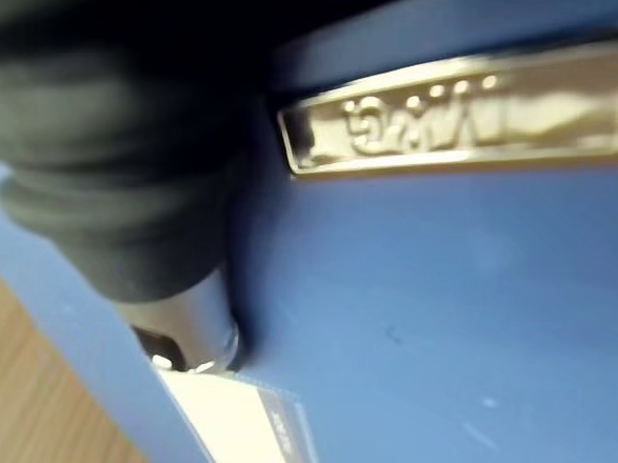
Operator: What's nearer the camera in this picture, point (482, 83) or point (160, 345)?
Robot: Point (482, 83) is closest.
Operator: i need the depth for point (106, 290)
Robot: I'd say 8.5 cm.
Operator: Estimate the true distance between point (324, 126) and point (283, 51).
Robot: Just about 1.6 cm.
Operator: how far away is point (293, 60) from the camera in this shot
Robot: 6.5 cm.
